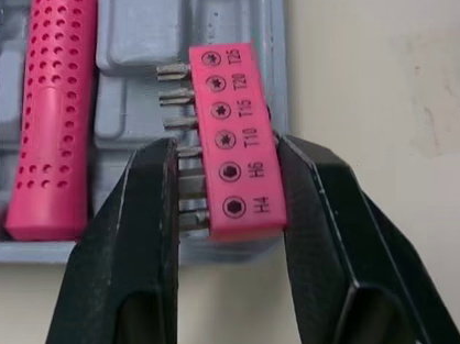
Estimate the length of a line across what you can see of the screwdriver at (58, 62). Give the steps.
Physical span ~ 2.1 cm
Edge pixels: (25, 61), (93, 64)
Span in the image = sqrt((93 - 25)**2 + (64 - 61)**2) = 68 px
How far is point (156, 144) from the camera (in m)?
0.089
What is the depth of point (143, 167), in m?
0.078
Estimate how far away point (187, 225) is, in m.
0.091
